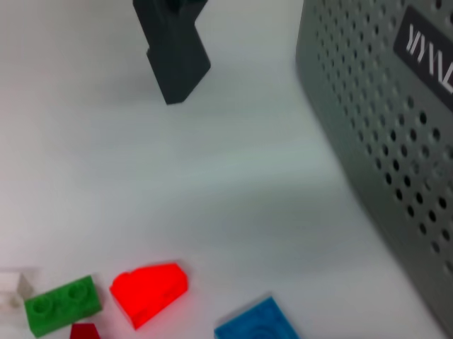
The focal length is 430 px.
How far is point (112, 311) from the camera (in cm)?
20.3
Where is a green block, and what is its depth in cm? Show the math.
Pixel: (54, 310)
Opposite edges: (55, 288), (69, 324)
Apparent span = √((69 - 55)² + (324 - 288)²) = 39 px
Real span ≈ 1.8 cm
Depth = focal length × real span / apparent span = 430 × 1.8 / 39 = 19.8 cm
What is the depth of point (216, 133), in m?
0.28
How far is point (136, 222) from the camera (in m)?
0.23
